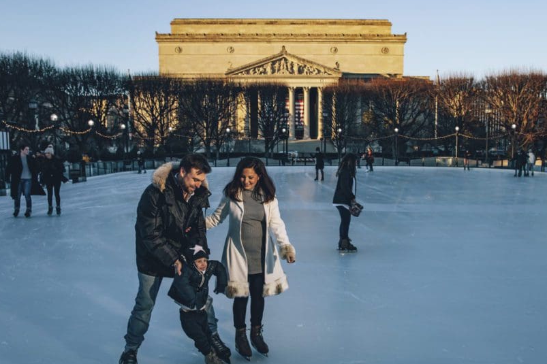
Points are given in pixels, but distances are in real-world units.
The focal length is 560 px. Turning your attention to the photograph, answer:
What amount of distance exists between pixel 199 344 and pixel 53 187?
32.9ft

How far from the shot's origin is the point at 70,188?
19.3m

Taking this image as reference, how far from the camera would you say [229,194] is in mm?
3712

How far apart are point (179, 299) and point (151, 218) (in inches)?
20.9

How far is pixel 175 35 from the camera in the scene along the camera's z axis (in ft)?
212

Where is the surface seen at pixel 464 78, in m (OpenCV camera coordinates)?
(14.53, -7.88, 42.70)

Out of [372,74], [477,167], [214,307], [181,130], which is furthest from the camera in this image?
[372,74]

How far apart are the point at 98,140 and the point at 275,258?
37266 millimetres

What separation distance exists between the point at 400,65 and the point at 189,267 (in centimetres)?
6463

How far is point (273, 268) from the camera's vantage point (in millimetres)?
3709

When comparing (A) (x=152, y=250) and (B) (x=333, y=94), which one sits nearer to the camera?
(A) (x=152, y=250)

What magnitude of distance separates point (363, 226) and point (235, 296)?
629cm

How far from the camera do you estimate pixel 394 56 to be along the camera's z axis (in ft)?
212

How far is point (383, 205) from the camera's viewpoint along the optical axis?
13132mm

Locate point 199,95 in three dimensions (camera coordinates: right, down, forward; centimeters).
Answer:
(-561, -660, 4336)

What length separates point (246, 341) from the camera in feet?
12.3

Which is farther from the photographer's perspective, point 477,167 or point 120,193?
point 477,167

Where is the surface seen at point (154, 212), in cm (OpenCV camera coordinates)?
(-67, 18, 322)

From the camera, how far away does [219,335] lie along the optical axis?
13.8ft

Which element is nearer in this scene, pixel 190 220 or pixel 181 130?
pixel 190 220

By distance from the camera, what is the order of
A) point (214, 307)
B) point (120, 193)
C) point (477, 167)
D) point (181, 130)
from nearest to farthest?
point (214, 307), point (120, 193), point (477, 167), point (181, 130)

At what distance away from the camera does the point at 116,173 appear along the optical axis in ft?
96.7

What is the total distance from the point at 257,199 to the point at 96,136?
36.7 meters
